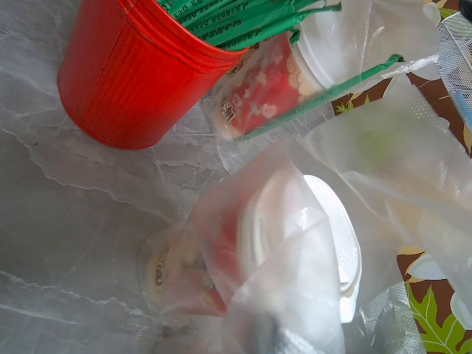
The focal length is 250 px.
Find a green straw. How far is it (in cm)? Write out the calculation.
Location: (336, 91)
Opposite edges: (246, 139), (401, 56)
Size in the image = sqrt((401 - 246)^2 + (139 - 56)^2) = 176 px
Real size: about 20.3 cm
Distance = focal length * real size / size in the image = 250 * 20.3 / 176 = 28.8 cm
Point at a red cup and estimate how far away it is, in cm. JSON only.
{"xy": [138, 69], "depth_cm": 17.2}
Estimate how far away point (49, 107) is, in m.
0.22
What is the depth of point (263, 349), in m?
0.08
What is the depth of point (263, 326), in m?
0.09
